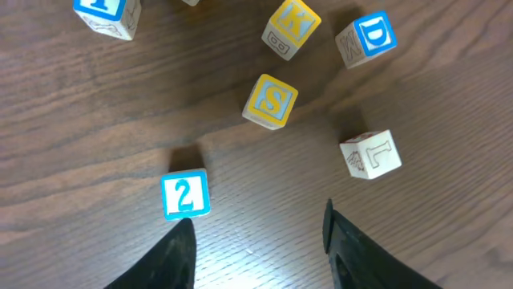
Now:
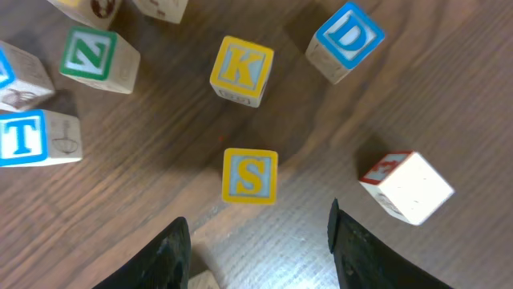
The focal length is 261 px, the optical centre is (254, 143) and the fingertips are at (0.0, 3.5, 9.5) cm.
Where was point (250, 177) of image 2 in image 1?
[273, 101]
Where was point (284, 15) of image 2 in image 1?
[332, 3]
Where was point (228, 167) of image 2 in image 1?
[259, 87]
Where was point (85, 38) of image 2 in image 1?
out of view
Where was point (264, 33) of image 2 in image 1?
[314, 7]
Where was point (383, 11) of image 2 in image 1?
[398, 32]
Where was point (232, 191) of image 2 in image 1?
[256, 106]
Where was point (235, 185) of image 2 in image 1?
[260, 102]
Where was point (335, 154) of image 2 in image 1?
[329, 119]
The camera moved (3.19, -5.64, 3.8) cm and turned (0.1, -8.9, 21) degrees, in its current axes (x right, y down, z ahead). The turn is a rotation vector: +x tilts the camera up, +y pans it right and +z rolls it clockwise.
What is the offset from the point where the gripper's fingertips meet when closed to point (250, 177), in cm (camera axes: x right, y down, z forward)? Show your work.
In image 1: (273, 101)
Lens distortion: small
Corrected for the turn = (273, 101) rotated by (-0.1, 8.9, -21) degrees = (297, 89)
Disparity in y = 89 − 177 = -88 px
Pixels from centre = 89 − 143 = -54 px
Depth = (focal length × move down − pixels from centre × move ahead) / disparity = (261 × (-5.64) − (-54) × 3.8) / (-88) = (-1472.04 − (-205.2)) / (-88) = -1266.84 / (-88) = 14.4 cm
Right of the camera = (x − centre x) × depth / focal length = (250 − 254) × 14.4 / 261 = -0.2 cm
Down from the camera = (y − centre y) × depth / focal length = (177 − 143) × 14.4 / 261 = 1.9 cm
Offset = (right, down, depth) − fingertips = (-0.2, 1.9, 14.4) − (0.0, 3.5, 9.5) = (-0.2, -1.6, 4.9) cm
Between the fingers? no
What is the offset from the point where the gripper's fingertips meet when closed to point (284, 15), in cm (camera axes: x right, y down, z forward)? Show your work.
In image 1: (332, 3)
Lens distortion: small
Corrected for the turn = (332, 3) rotated by (-0.1, 8.9, -21) degrees = (318, -30)
Disparity in y = -30 − 15 = -45 px
Pixels from centre = -30 − 143 = -173 px
Depth = (focal length × move down − pixels from centre × move ahead) / disparity = (261 × (-5.64) − (-173) × 3.8) / (-45) = (-1472.04 − (-657.4)) / (-45) = -814.64 / (-45) = 18.1 cm
Right of the camera = (x − centre x) × depth / focal length = (284 − 254) × 18.1 / 261 = 2.1 cm
Down from the camera = (y − centre y) × depth / focal length = (15 − 143) × 18.1 / 261 = -8.9 cm
Offset = (right, down, depth) − fingertips = (2.1, -8.9, 18.1) − (0.0, 3.5, 9.5) = (2.1, -12.4, 8.6) cm
Between the fingers? no
